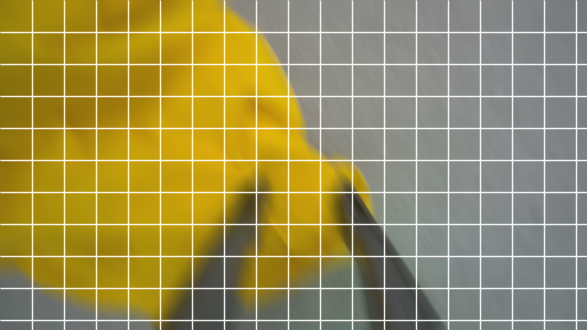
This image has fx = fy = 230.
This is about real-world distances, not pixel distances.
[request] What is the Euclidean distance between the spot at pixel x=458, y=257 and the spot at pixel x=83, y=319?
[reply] 0.170 m.
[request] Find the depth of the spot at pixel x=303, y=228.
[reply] 0.098 m.
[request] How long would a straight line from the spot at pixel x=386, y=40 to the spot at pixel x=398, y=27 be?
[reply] 0.010 m.
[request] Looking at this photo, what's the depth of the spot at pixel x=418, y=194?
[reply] 0.099 m.
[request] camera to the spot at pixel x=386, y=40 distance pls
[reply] 0.109 m.
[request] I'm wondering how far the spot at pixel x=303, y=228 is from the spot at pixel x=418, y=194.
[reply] 0.053 m.
